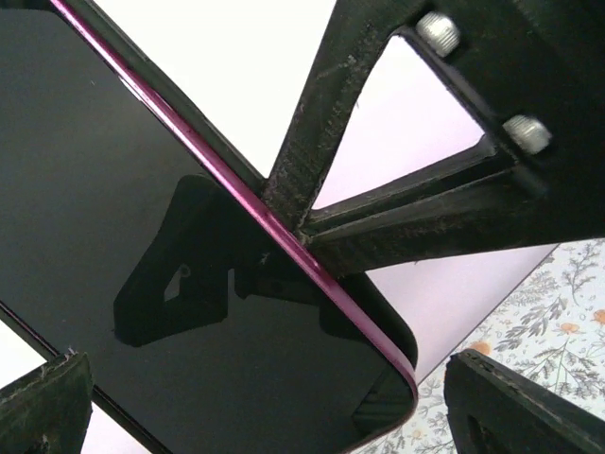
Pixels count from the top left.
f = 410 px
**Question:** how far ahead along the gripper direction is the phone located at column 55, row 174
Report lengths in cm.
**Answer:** 2.0 centimetres

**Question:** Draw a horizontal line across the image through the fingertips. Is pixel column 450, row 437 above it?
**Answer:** no

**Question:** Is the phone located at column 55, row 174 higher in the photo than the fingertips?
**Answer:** yes

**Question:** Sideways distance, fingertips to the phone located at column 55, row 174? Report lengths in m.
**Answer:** left 0.050 metres

